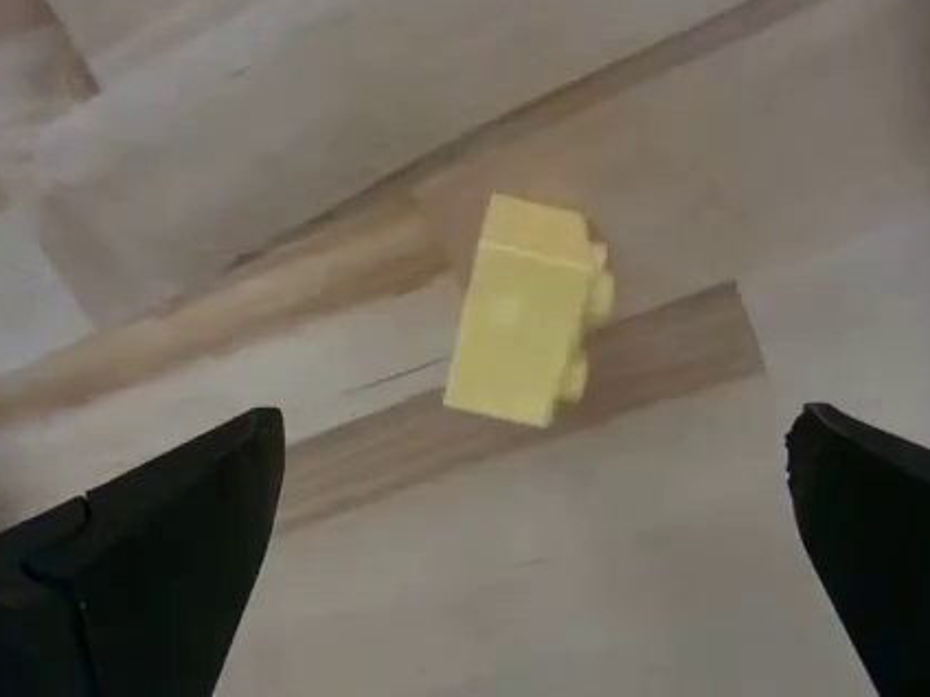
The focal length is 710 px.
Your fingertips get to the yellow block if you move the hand 0.2 centimetres to the right, 1.9 centimetres up and 1.7 centimetres forward.
